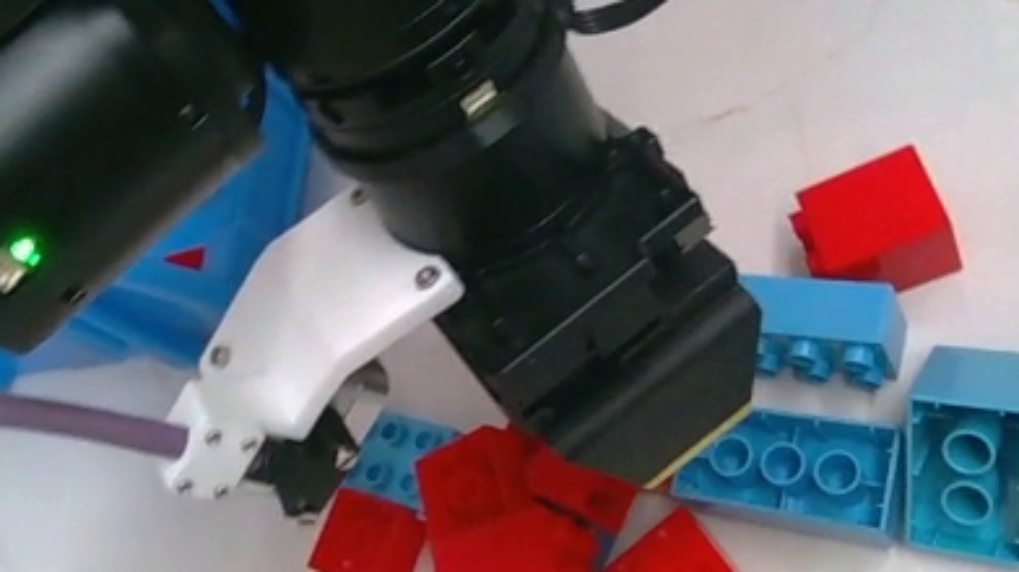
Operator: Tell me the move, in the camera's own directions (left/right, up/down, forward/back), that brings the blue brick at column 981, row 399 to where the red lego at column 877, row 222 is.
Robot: 12 millimetres left, 50 millimetres up, 41 millimetres forward
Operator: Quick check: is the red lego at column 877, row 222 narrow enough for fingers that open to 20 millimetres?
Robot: nope
